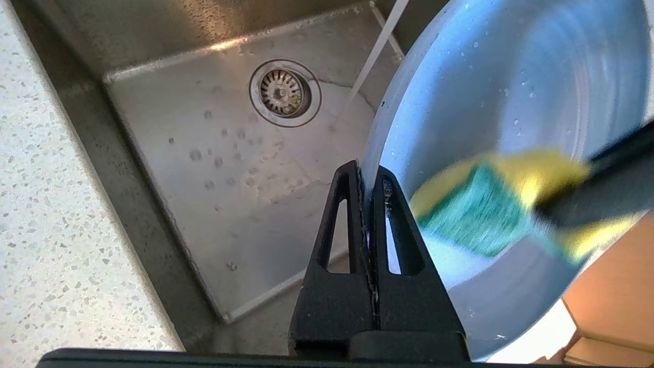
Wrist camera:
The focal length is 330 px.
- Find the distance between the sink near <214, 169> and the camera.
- ~46.6 cm
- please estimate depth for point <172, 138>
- ~44.9 cm
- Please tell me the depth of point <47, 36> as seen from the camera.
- ~30.6 cm
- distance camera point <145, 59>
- ~44.2 cm
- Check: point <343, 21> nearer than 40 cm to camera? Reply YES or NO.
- NO
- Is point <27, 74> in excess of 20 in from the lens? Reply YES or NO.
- NO
